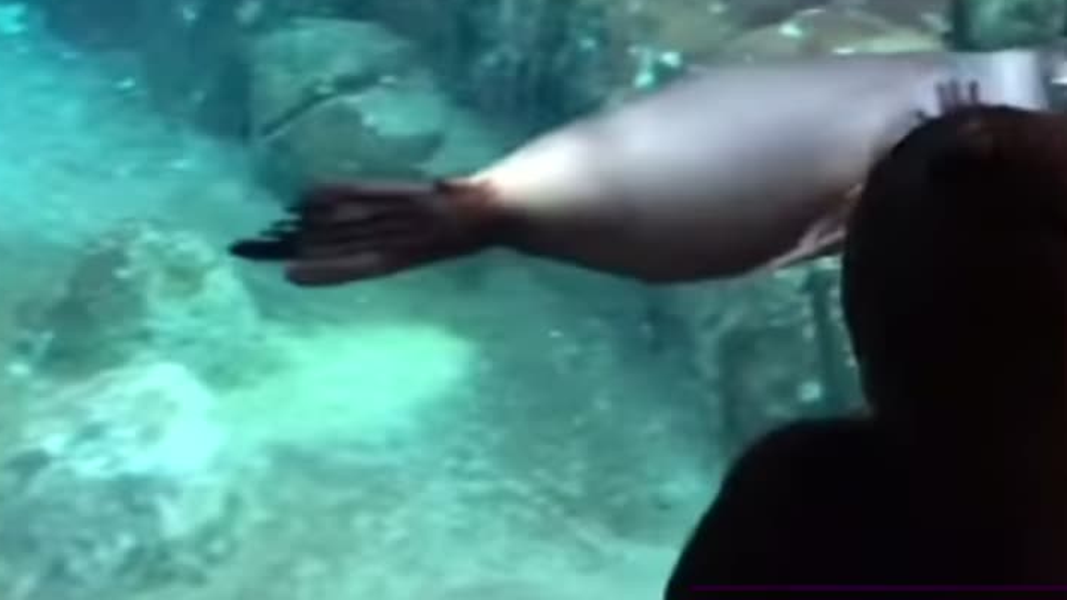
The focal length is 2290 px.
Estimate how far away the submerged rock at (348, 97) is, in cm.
394.9
